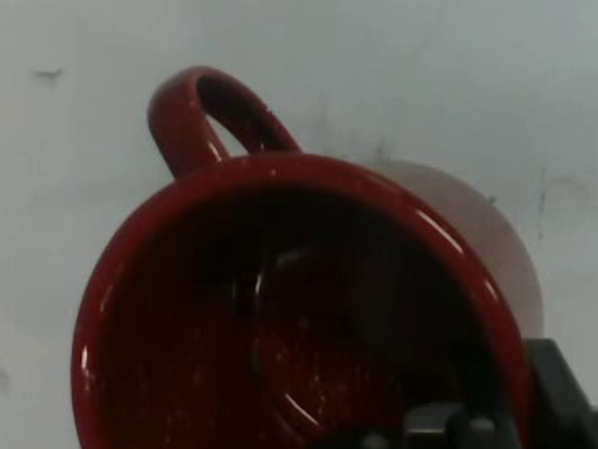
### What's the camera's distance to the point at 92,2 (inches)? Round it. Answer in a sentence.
Relative to the camera, the point at 92,2 sits at a depth of 13 in.

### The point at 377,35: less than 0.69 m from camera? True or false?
True.

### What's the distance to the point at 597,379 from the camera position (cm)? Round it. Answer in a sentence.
The point at 597,379 sits 28 cm from the camera.

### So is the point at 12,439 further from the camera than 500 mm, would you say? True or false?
False.

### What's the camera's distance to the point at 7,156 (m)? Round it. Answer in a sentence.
The depth of the point at 7,156 is 0.35 m.

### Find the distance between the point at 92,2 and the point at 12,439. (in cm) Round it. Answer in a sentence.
From the point at 92,2 to the point at 12,439 it is 15 cm.

